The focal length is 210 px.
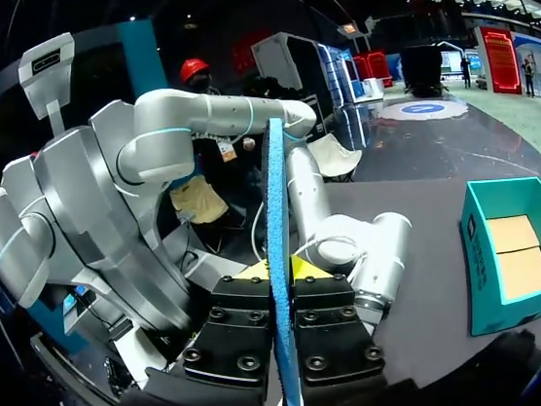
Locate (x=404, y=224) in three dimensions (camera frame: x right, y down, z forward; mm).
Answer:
(276, 51, 363)

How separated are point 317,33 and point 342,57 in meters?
1.295

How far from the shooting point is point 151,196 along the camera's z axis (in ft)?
1.869

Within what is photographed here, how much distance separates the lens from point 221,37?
4.840 meters

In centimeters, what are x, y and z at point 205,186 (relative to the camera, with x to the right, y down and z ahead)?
(-73.9, -17.9, 227.2)

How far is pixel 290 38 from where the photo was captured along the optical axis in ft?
13.679

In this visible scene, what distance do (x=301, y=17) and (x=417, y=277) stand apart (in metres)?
8.034

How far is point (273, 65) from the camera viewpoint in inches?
173.98

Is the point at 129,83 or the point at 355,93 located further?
the point at 355,93

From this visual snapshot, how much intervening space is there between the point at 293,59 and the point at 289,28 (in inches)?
93.58

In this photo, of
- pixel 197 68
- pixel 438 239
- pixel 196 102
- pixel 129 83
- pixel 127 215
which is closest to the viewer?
pixel 196 102

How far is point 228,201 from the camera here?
1.598m

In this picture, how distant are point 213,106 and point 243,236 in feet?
6.289

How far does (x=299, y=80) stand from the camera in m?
4.317

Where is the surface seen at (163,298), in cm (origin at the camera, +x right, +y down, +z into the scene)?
(-40.9, 37.3, 65.6)

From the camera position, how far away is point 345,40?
219.18 inches

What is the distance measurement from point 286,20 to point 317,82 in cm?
277.1

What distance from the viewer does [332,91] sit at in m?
5.655

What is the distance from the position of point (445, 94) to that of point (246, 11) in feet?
23.036

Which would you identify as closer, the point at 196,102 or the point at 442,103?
the point at 196,102

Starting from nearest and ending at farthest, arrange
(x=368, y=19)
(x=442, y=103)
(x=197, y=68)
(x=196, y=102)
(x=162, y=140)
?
1. (x=162, y=140)
2. (x=196, y=102)
3. (x=197, y=68)
4. (x=442, y=103)
5. (x=368, y=19)

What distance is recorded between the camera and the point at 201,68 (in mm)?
1148

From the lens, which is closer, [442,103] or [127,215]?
[127,215]
